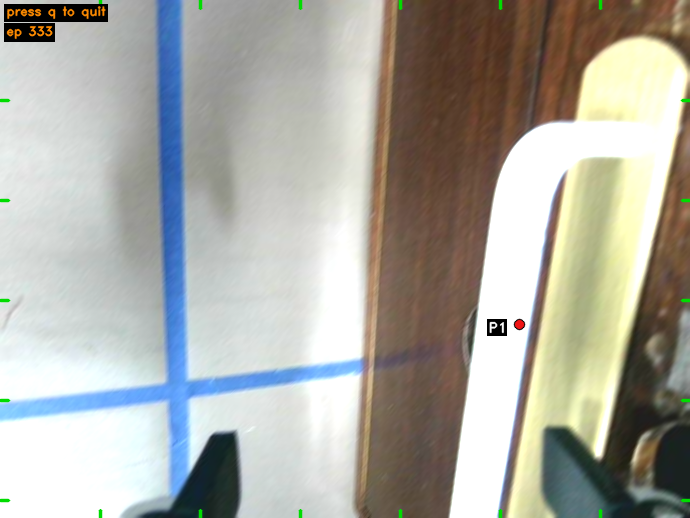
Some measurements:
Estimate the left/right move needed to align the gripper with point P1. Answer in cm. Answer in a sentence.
I need to move sideways to line up with point P1, and the move is 3.1 cm to the right.
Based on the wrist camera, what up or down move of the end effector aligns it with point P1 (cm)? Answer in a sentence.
According to the wrist camera, point P1 sits relative to the claw's center line at 4.5 cm up.
